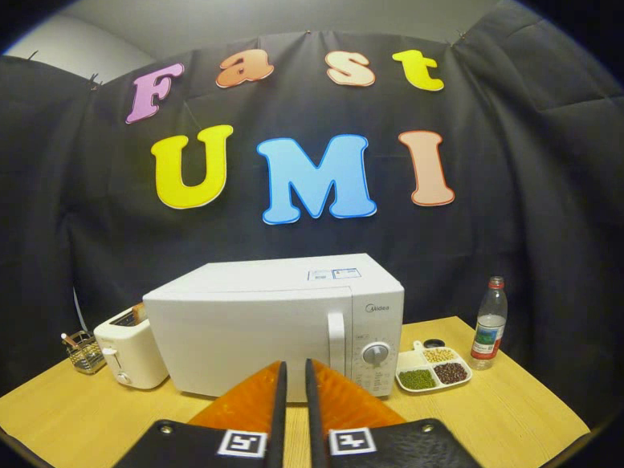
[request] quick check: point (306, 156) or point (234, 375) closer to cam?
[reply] Point (234, 375).
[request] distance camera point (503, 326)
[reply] 349 mm.
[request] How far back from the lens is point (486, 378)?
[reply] 325 mm.
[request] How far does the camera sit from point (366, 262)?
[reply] 474 mm.
